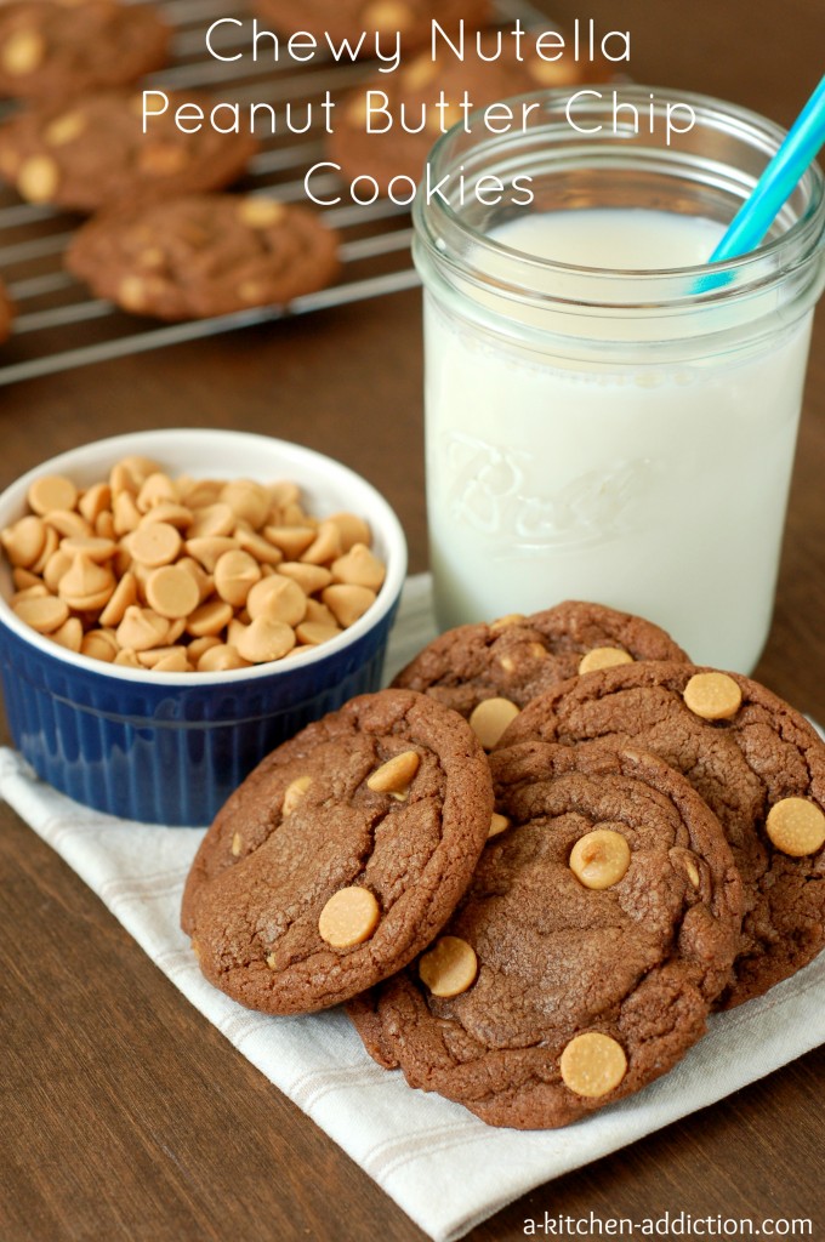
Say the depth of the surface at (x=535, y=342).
approx. 47 cm

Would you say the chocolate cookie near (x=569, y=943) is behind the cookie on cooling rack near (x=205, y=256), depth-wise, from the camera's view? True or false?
false

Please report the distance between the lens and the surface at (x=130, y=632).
approx. 47 cm

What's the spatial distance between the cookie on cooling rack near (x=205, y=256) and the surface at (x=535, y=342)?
approx. 18 cm

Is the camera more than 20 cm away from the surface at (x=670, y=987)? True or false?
true

